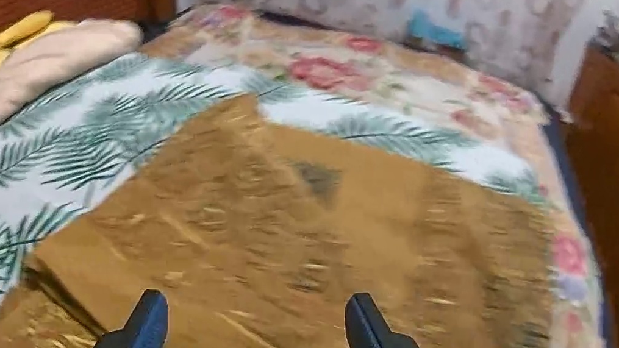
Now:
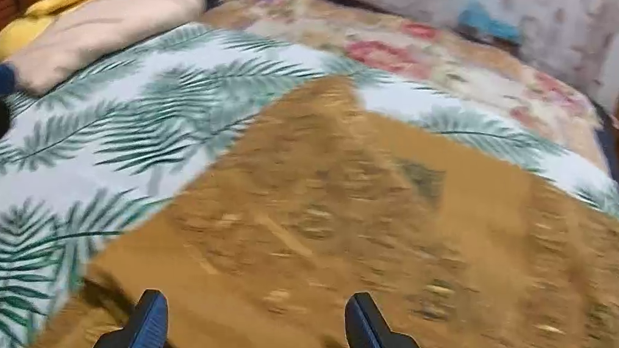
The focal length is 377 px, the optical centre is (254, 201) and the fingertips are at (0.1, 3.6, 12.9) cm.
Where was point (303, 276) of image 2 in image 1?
[195, 260]
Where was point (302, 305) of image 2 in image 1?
[188, 279]
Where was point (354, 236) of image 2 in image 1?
[243, 227]
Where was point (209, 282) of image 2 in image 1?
[118, 266]
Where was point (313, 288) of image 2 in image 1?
[203, 269]
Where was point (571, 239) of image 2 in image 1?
[465, 220]
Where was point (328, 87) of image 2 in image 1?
[233, 105]
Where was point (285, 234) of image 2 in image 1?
[184, 227]
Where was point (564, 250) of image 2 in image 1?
[457, 230]
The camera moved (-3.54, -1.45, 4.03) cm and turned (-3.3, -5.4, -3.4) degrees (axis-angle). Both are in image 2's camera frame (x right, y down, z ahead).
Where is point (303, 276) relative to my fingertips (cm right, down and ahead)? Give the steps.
Same point in image 1: (195, 260)
Lens distortion: small
Corrected for the turn = (195, 260) rotated by (3.3, 5.4, 3.4) degrees = (229, 235)
Shift in x = 229 - 303 = -74 px
Pixels from centre = 229 - 254 = -25 px
Depth = (focal length · move right - pixels from centre · move ahead) / shift = (377 · (-3.54) - (-25) · 4.03) / (-74) = (-1334.58 - (-100.75)) / (-74) = -1233.83 / (-74) = 16.7 cm
Right of the camera = (x - centre x) · depth / focal length = (303 - 254) · 16.7 / 377 = 2.2 cm
Down from the camera = (y - centre y) · depth / focal length = (276 - 201) · 16.7 / 377 = 3.3 cm
Offset = (right, down, depth) - fingertips = (2.2, 3.3, 16.7) - (0.1, 3.6, 12.9) = (2.1, -0.3, 3.8) cm
Between the fingers? no
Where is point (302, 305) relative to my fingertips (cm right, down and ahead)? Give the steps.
Same point in image 1: (188, 279)
Lens distortion: small
Corrected for the turn = (188, 279) rotated by (3.3, 5.4, 3.4) degrees = (221, 253)
Shift in x = 221 - 302 = -81 px
Pixels from centre = 221 - 254 = -33 px
Depth = (focal length · move right - pixels from centre · move ahead) / shift = (377 · (-3.54) - (-33) · 4.03) / (-81) = (-1334.58 - (-132.99)) / (-81) = -1201.59 / (-81) = 14.8 cm
Right of the camera = (x - centre x) · depth / focal length = (302 - 254) · 14.8 / 377 = 1.9 cm
Down from the camera = (y - centre y) · depth / focal length = (305 - 201) · 14.8 / 377 = 4.1 cm
Offset = (right, down, depth) - fingertips = (1.9, 4.1, 14.8) - (0.1, 3.6, 12.9) = (1.8, 0.5, 1.9) cm
Between the fingers? no
